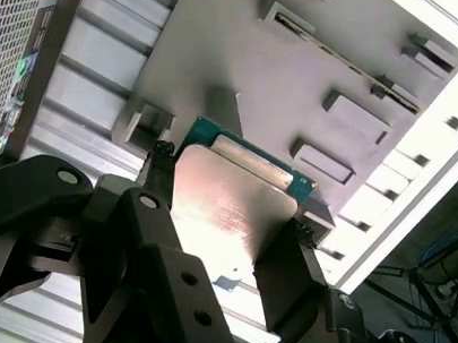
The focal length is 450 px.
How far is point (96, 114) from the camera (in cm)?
38.8
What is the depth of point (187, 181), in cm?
14.0
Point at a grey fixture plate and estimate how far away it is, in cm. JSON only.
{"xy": [217, 42], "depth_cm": 34.9}
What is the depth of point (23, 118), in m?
0.370
